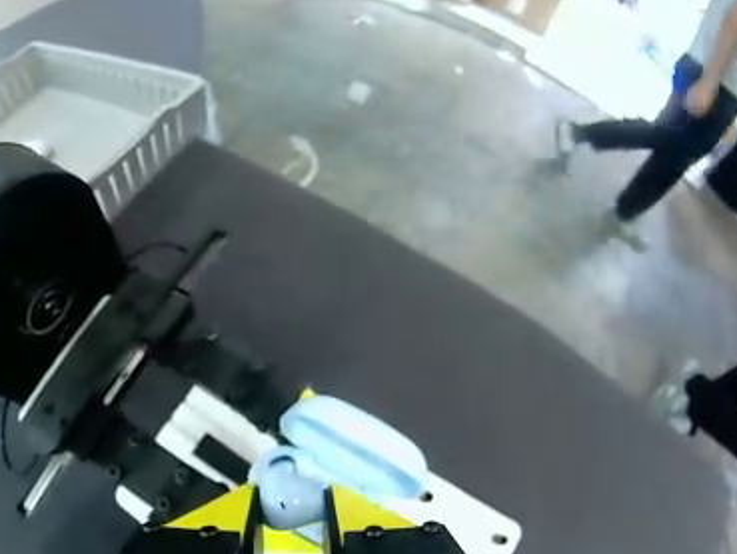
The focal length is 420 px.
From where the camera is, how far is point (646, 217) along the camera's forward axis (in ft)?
5.726

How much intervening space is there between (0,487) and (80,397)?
0.268 meters

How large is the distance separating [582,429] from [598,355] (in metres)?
1.095

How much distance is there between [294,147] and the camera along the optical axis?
4.855ft

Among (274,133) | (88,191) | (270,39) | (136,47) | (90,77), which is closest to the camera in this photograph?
(88,191)

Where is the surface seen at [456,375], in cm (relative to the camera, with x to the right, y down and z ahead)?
(7.9, 8.4, 36.1)

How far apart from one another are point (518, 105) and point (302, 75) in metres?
1.060

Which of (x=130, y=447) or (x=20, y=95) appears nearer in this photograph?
(x=130, y=447)

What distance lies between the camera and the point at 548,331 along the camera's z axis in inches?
16.08

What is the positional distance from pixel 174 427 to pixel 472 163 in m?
1.556

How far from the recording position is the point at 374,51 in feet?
6.396

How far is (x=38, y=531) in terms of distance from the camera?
0.692 feet

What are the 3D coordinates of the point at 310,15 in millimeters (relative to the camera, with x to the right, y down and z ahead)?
(-270, -1518, 2080)

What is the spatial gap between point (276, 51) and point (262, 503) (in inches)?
83.02

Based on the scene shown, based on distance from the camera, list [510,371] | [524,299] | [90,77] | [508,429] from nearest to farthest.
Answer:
[508,429], [510,371], [90,77], [524,299]

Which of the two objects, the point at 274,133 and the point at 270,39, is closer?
the point at 274,133

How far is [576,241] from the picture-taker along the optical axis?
60.06 inches

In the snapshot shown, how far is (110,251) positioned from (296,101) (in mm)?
1680

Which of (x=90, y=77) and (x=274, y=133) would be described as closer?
(x=90, y=77)

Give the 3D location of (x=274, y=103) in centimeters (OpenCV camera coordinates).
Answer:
(-35.6, -71.8, 159.4)

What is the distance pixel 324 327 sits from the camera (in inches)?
13.95

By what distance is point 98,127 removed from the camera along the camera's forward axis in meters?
0.424

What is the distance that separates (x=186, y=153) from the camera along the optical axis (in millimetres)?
419
